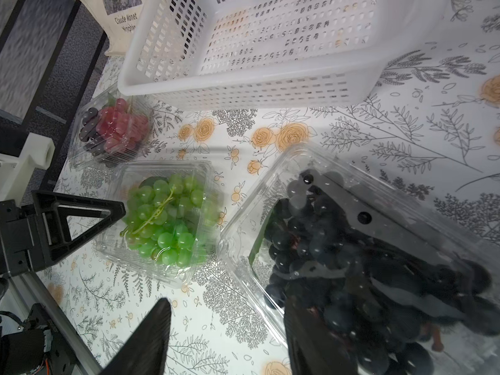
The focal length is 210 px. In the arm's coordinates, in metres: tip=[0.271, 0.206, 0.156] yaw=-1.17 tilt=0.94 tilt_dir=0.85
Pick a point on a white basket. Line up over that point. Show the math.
White basket: pixel (214, 53)
Going straight down, the gripper lands at: (298, 289)
Error right in the picture: about -0.103 m
Error up in the picture: about 0.354 m
Picture right, in the arm's axes = (cos(yaw), sin(yaw)) = (cos(-1.17), sin(-1.17)) = (0.390, -0.921)
Picture up, in the arm's axes = (-sin(yaw), cos(yaw)) = (0.921, 0.390)
Move = error right * picture right + error up * picture up = -0.103 * (0.390, -0.921) + 0.354 * (0.921, 0.390) = (0.286, 0.233) m
Target = tip + move = (0.271, 0.206) + (0.286, 0.233) = (0.557, 0.439) m
Length of the move = sqrt(0.286^2 + 0.233^2) = 0.369 m
Lined up before the move (within 0.02 m)? 0.369 >= 0.02, so no
